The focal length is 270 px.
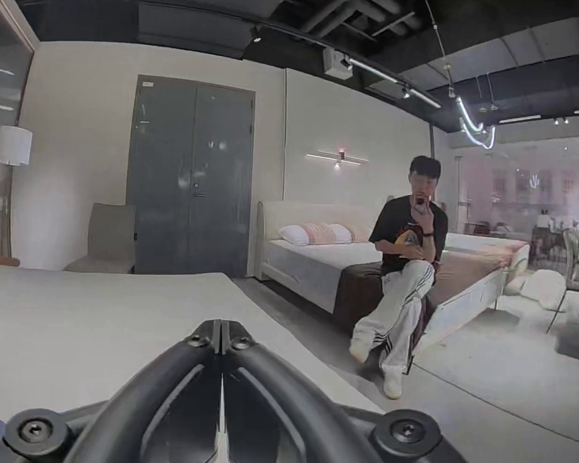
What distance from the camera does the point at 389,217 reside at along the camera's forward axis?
1642 millimetres

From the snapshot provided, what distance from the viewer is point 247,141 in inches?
118.87

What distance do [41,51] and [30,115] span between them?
0.84 m

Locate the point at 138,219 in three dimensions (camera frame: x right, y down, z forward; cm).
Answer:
(-157.9, -11.2, 248.3)

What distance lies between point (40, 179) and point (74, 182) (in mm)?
410

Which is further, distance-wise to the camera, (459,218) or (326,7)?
(459,218)

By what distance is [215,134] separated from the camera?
2816 mm

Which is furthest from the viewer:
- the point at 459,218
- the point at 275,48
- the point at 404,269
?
the point at 459,218

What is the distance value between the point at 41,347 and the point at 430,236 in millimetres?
1760

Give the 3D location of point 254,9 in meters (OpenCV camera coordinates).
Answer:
(-0.211, -2.094, 1.925)

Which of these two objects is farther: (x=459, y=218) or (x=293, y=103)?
(x=459, y=218)

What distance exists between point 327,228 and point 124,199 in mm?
2278

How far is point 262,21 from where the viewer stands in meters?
2.09

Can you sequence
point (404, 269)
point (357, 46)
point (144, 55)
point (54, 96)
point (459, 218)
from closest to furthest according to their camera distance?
point (404, 269) < point (54, 96) < point (144, 55) < point (357, 46) < point (459, 218)

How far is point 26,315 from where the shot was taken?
0.52 meters

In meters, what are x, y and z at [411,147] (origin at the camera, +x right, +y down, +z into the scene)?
(2.390, -1.520, 4.654)

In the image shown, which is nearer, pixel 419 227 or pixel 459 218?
pixel 419 227

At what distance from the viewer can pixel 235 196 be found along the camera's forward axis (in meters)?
3.03

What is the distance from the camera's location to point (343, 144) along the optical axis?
3.75 meters

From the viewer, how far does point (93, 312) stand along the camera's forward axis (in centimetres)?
69.3

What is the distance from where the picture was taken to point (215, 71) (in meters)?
2.71

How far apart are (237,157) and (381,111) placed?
2804mm

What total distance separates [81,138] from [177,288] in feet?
7.39
